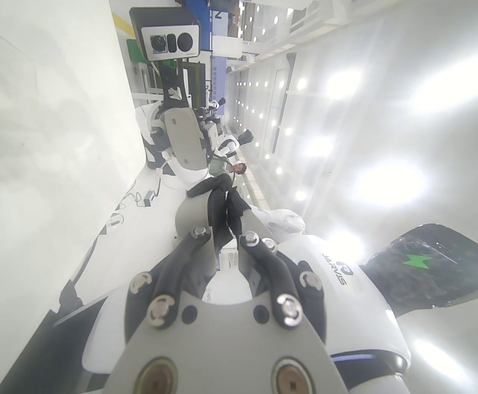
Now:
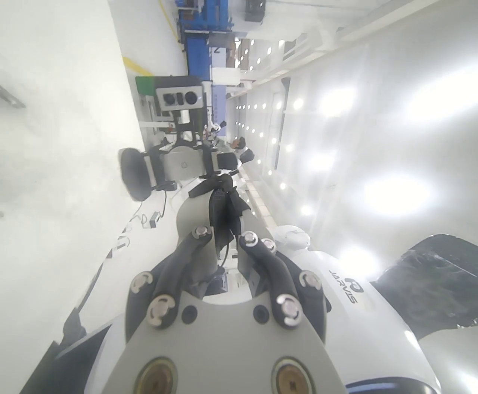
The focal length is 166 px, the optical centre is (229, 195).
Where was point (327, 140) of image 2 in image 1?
[327, 125]
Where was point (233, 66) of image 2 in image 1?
[235, 35]
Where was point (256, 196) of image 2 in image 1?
[252, 179]
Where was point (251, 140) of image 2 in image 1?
[251, 121]
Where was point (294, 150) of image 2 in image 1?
[293, 134]
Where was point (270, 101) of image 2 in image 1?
[273, 79]
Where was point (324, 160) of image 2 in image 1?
[323, 146]
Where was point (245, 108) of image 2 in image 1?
[246, 85]
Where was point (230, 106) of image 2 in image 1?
[231, 81]
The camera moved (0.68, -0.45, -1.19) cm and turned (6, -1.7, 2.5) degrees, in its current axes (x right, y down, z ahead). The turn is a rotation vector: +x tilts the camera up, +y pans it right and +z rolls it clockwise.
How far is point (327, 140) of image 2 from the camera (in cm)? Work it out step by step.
In image 1: (327, 125)
Lens distortion: small
Corrected for the turn = (327, 125) rotated by (-6, 1.7, -2.5) degrees = (327, 140)
Parallax in x = 327 - 327 = 0 px, too small to triangulate
Depth by eye ≈ 487.2 cm
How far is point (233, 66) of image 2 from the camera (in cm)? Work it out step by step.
In image 1: (235, 35)
Lens distortion: small
Corrected for the turn = (235, 35) rotated by (-6, 1.7, -2.5) degrees = (233, 65)
Parallax in y = 65 - 66 = -1 px, too small to triangulate
Depth by eye ≈ 617.0 cm
